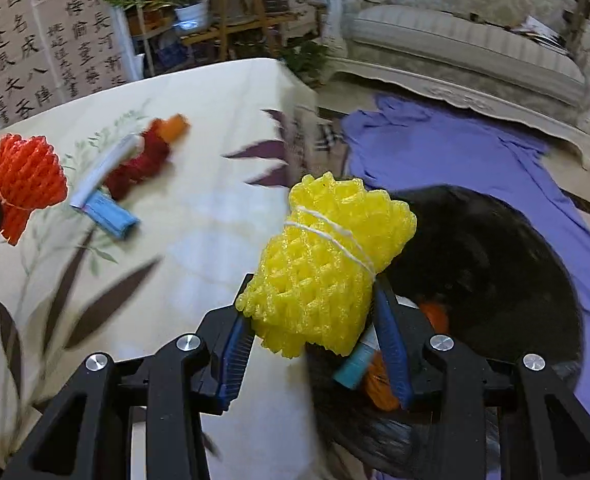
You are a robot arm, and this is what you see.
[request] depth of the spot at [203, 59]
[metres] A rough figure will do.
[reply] 1.47 metres
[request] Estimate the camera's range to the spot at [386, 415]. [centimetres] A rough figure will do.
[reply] 21 centimetres
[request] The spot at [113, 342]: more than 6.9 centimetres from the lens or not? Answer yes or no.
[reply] yes
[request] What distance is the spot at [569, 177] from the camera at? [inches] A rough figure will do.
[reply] 42 inches
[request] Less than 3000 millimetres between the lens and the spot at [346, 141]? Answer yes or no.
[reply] yes
